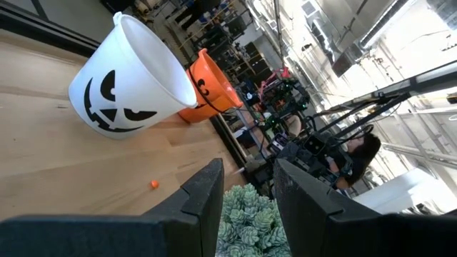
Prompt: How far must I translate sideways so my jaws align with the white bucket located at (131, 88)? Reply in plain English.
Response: Best guess: 12.7 cm left.

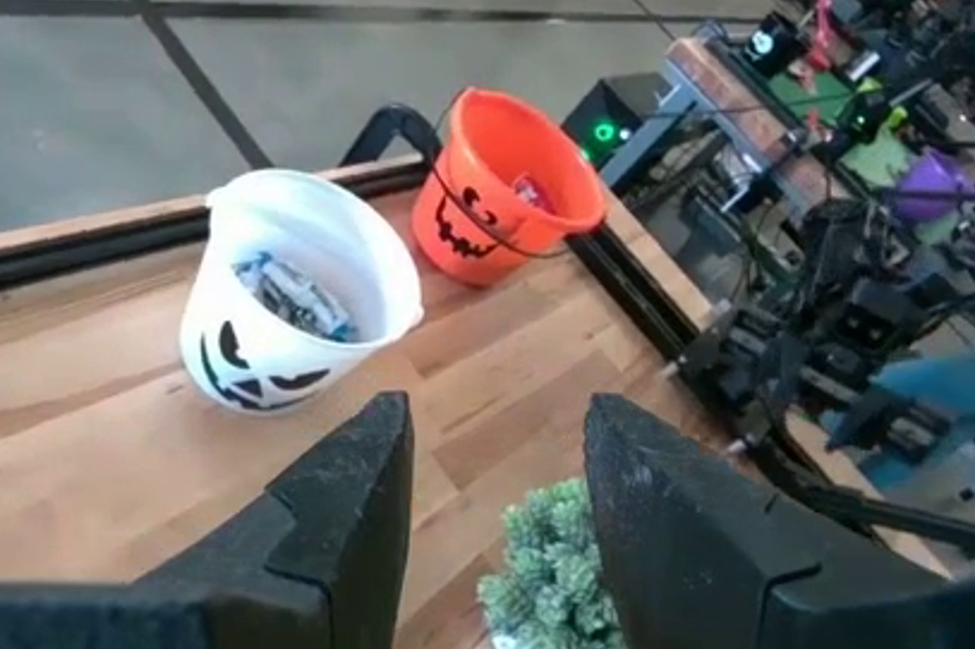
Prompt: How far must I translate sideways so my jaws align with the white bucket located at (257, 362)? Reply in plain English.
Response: Best guess: 12.4 cm left.

